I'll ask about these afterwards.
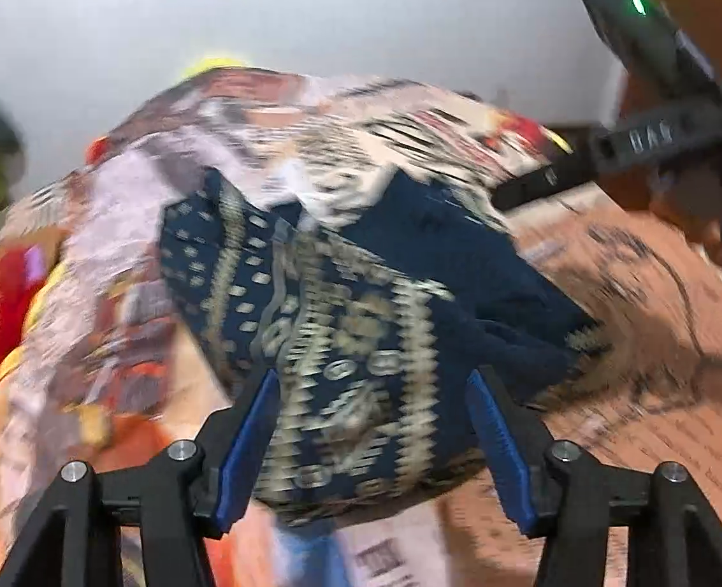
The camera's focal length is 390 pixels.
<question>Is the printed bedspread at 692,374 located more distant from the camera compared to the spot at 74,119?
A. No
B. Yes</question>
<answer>A</answer>
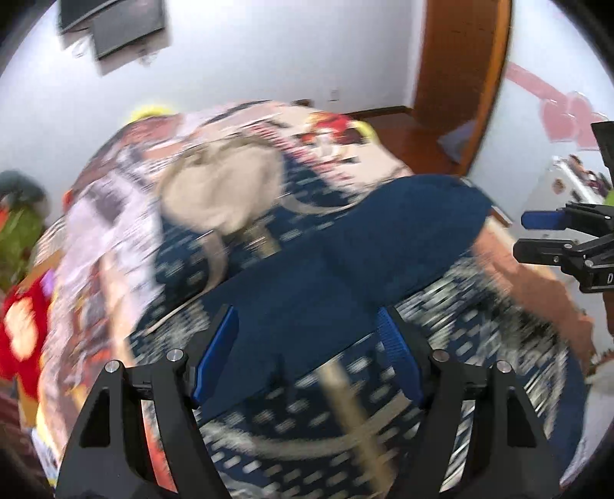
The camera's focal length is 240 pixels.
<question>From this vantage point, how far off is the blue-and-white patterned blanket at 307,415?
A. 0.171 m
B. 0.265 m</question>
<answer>A</answer>
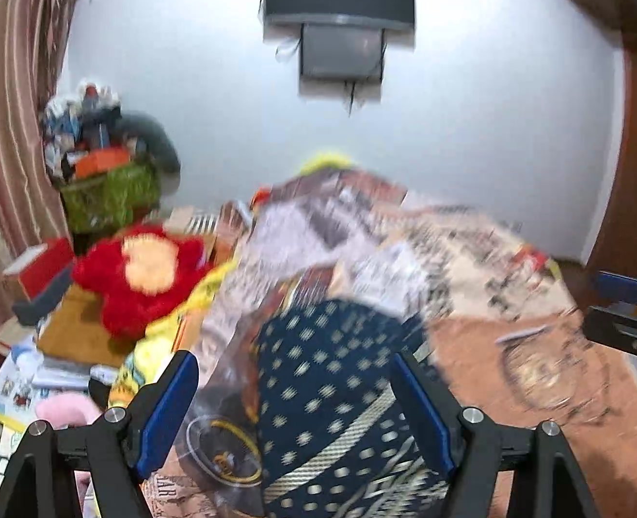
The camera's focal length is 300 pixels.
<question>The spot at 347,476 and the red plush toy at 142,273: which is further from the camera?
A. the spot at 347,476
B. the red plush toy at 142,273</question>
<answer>B</answer>
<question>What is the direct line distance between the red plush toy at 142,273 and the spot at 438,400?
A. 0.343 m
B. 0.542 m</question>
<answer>B</answer>
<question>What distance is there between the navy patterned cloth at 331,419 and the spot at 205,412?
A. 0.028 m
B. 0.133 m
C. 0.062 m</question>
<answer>B</answer>
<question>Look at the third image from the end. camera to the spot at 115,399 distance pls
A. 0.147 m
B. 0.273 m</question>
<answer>B</answer>
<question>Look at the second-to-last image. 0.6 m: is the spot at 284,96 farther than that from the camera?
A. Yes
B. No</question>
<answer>A</answer>
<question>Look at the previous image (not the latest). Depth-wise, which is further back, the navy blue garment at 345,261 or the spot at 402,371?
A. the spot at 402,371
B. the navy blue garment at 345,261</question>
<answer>B</answer>
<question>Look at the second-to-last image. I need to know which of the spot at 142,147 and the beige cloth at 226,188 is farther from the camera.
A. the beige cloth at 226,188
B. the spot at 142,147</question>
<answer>B</answer>
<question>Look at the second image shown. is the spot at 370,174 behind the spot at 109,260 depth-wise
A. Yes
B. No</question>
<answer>A</answer>
